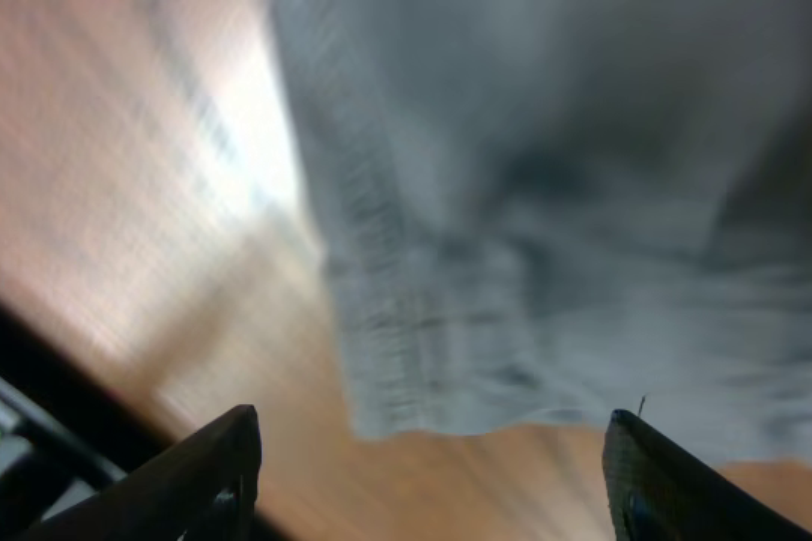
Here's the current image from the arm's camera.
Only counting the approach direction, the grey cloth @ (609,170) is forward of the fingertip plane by 5.6 centimetres.
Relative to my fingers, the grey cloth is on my right.
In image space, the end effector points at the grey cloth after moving up.
